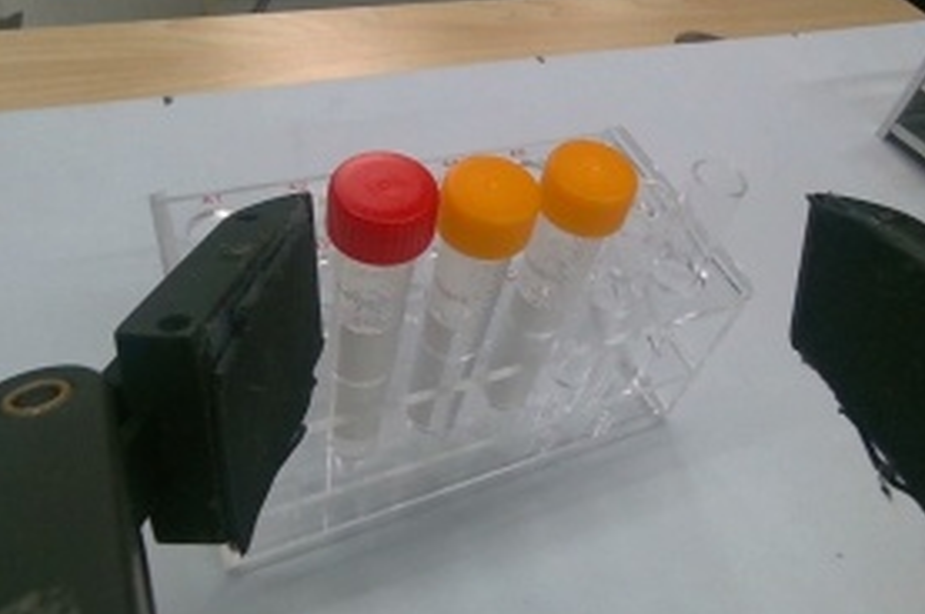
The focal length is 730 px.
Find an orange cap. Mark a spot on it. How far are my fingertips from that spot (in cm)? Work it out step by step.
Where the fingertips would meet: at (548, 243), depth ≈ 11.2 cm
Orange cap: at (492, 188), depth ≈ 14.7 cm
Ahead = object depth − fingertip depth = 14.7 − 11.2 = 3.5 cm
Right of the fingertips ≈ -0.8 cm
Down from the fingertips ≈ -1.1 cm
Distance = √(ahead² + right² + down²) = √(3.5² + (-0.8)² + (-1.1)²) = 3.8 cm
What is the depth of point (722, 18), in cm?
53.4
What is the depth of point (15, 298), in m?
0.25
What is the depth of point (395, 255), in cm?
13.5
